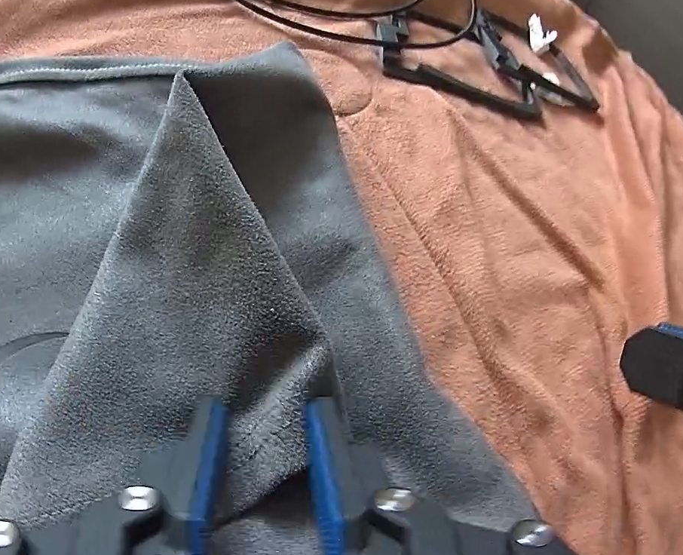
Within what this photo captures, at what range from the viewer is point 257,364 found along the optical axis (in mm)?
117

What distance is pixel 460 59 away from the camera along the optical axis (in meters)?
0.265

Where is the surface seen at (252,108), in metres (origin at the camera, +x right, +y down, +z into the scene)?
(-0.030, -0.061, 0.156)

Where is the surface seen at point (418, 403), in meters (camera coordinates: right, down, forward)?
(0.023, 0.035, 0.127)

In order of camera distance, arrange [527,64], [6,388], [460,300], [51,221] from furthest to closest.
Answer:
1. [527,64]
2. [460,300]
3. [51,221]
4. [6,388]

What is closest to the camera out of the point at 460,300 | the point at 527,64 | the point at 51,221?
the point at 51,221

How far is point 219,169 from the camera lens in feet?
0.409

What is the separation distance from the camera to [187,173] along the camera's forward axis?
0.125 meters

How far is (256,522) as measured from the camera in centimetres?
10.2

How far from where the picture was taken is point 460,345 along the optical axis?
0.515 ft

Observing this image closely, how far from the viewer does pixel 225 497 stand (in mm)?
103

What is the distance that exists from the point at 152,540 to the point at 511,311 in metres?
0.148

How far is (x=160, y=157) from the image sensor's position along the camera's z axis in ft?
0.414

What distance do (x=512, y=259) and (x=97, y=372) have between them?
0.527 feet

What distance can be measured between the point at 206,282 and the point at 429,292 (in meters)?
0.081

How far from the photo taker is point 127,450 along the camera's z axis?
0.099 m

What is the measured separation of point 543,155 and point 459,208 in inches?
3.75

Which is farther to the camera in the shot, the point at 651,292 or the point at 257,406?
the point at 651,292

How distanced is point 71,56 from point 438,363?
0.655 feet

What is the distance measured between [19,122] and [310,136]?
4.50 inches

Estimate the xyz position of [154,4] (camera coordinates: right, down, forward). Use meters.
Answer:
(-0.095, -0.150, 0.205)

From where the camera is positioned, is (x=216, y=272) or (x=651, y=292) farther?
(x=651, y=292)

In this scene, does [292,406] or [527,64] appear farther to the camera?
[527,64]
